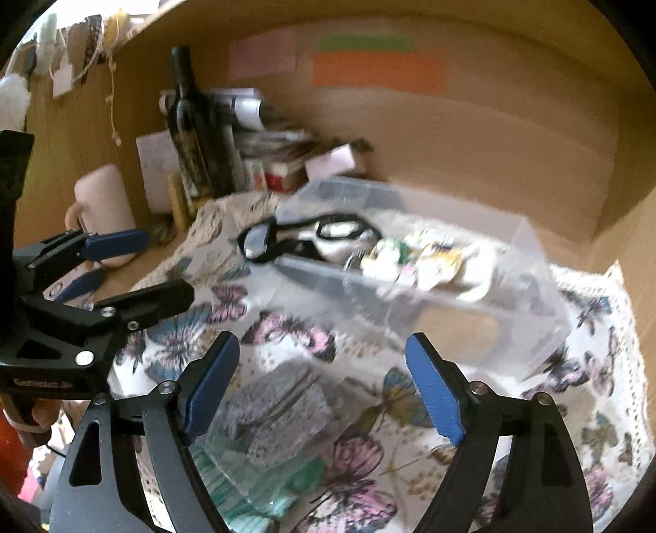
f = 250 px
<question>At what distance from the camera does the butterfly cloth near [360, 471] appear? Not visible? Then just say "unknown".</question>
<answer>Roughly 12.0 centimetres.</answer>
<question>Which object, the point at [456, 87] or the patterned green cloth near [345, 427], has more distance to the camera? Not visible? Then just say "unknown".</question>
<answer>unknown</answer>
